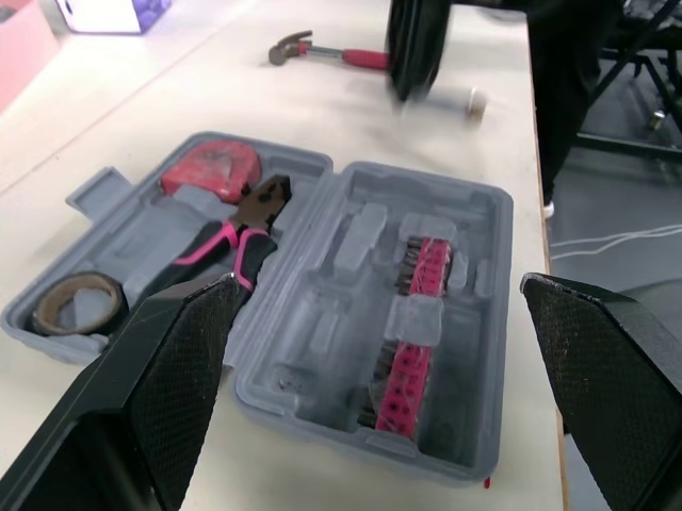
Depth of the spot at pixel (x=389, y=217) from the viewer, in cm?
28 centimeters
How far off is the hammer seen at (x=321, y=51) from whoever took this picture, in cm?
48 centimeters
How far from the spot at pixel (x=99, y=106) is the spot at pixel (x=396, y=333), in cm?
37 centimeters
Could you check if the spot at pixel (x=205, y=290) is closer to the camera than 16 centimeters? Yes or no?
Yes
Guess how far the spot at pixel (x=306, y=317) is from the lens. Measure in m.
0.23 meters
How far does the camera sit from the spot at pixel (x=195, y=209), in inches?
11 inches
